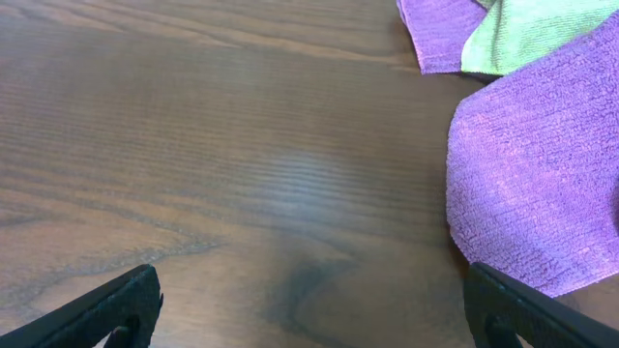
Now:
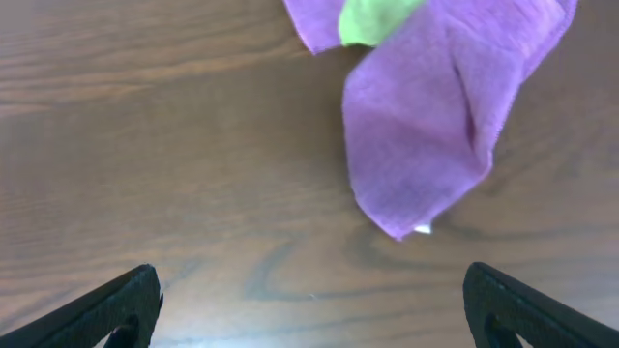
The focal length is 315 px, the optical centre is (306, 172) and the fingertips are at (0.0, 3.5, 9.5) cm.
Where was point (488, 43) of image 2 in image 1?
out of view
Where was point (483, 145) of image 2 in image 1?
out of view
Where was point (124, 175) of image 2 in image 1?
[170, 116]
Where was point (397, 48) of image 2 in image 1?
[548, 70]
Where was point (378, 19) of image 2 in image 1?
[520, 46]
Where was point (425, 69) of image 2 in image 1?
[579, 99]
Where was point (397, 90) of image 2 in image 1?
[528, 123]
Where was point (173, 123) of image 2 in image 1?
[248, 85]
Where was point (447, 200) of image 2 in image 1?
[582, 277]
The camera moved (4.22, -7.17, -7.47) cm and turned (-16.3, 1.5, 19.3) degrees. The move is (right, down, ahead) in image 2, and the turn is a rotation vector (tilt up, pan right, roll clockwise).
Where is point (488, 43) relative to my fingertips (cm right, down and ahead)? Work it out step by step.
Same point in image 1: out of view, so can't triangulate
Depth ≈ 24.6 cm
Right of the camera ≈ 14.4 cm
Down from the camera ≈ -10.2 cm
From the fingertips = (right, down, depth) - fingertips = (14.4, -10.2, 24.6) - (0.0, 3.5, 9.5) = (14.4, -13.7, 15.1) cm
Between the fingers? no
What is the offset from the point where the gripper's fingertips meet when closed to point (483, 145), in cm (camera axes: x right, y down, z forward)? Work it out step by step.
Same point in image 1: out of view, so can't triangulate
Depth ≈ 25.5 cm
Right of the camera = (x - centre x) · depth / focal length = (483 - 306) · 25.5 / 315 = 14.3 cm
Down from the camera = (y - centre y) · depth / focal length = (145 - 172) · 25.5 / 315 = -2.2 cm
From the fingertips = (right, down, depth) - fingertips = (14.3, -2.2, 25.5) - (0.0, 3.5, 9.5) = (14.3, -5.7, 16.0) cm
Between the fingers? no
